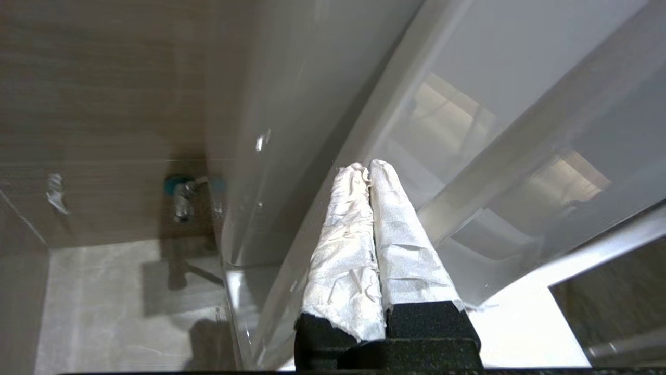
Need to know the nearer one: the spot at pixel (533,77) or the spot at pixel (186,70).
the spot at pixel (533,77)
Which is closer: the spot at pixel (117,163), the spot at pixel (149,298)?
the spot at pixel (117,163)
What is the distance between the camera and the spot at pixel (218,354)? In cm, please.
64.4 centimetres
